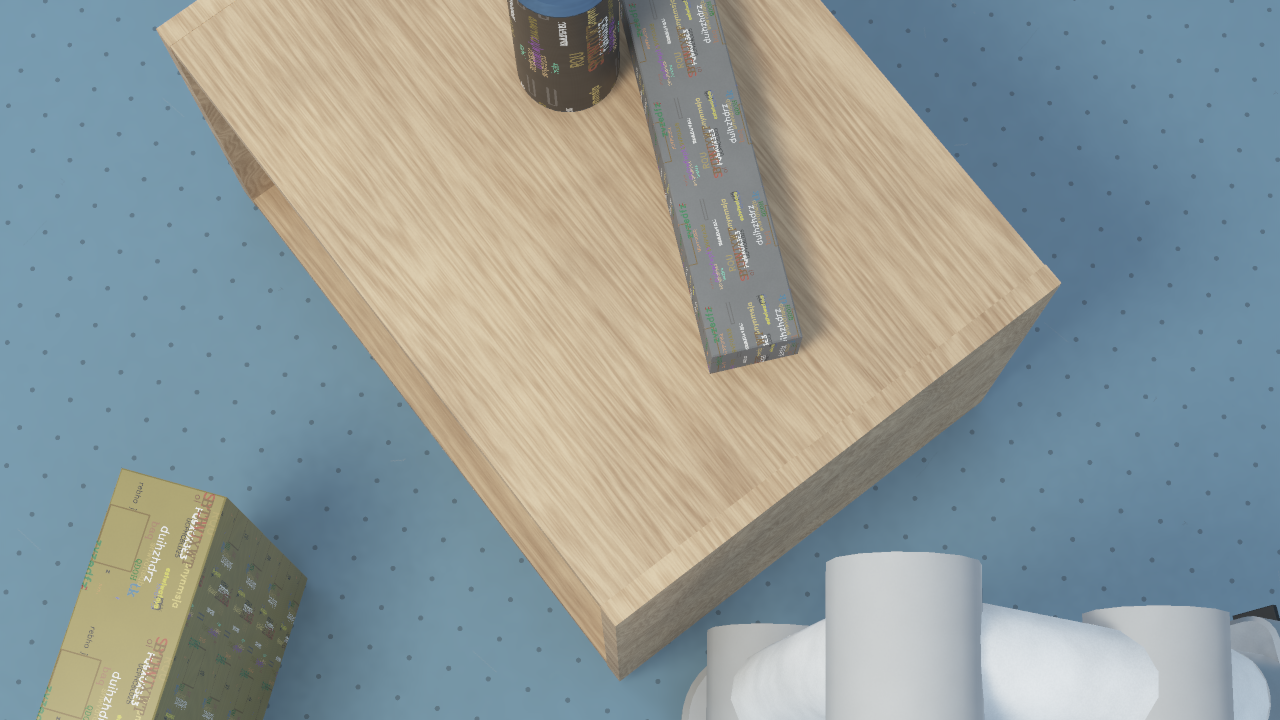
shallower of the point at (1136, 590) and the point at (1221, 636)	The point at (1221, 636).
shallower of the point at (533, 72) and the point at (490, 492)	The point at (533, 72).
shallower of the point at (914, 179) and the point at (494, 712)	The point at (914, 179).
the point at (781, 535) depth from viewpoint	4.1 feet.
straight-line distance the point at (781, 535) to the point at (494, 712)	0.7 feet.
